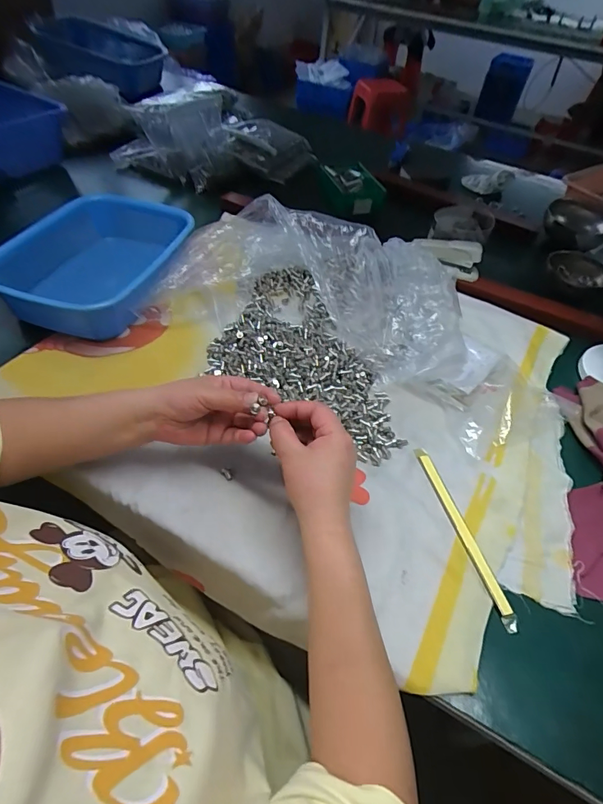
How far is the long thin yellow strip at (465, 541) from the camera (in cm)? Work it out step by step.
Edge pixels: (420, 449), (516, 633)
Real span ≈ 21.8 cm
Span in pixels = √((516 - 420)² + (633 - 449)²) = 208 px
Focal length ≈ 420 px
Depth = focal length × real span / span in pixels = 420 × 21.8 / 208 = 44.0 cm
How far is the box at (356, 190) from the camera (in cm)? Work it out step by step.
Edge pixels: (322, 189), (385, 189)
Real span ≈ 13.3 cm
Span in pixels = 385 - 322 = 63 px
Depth = focal length × real span / span in pixels = 420 × 13.3 / 63 = 88.7 cm
